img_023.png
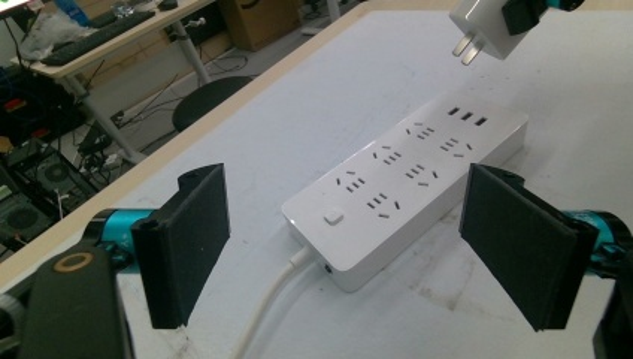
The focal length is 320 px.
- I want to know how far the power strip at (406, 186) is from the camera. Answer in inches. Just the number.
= 9.9
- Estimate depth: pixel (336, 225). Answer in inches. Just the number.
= 9.5
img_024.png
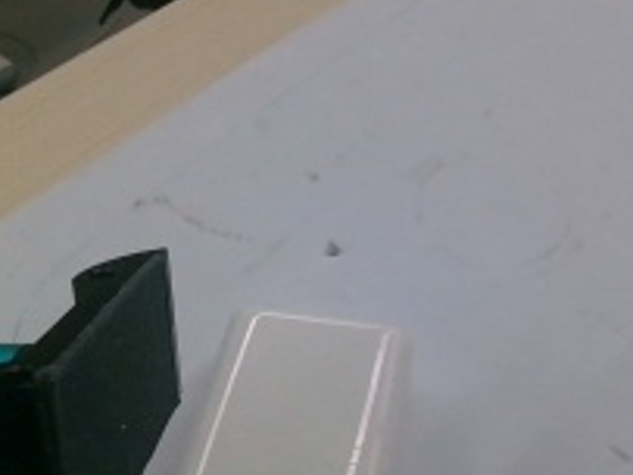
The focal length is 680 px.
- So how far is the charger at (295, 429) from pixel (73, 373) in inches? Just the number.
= 3.1
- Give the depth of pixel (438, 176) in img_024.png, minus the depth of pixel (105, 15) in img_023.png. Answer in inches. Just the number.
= -47.8
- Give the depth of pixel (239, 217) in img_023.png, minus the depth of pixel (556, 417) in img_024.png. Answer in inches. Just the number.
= 5.5
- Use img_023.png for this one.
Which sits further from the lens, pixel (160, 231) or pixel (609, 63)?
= pixel (609, 63)
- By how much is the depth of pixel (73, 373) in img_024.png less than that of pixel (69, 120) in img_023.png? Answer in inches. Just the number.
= 84.4
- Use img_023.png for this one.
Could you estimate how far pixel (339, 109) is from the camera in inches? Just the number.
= 16.0
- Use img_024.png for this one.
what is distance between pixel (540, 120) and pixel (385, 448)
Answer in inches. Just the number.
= 5.9
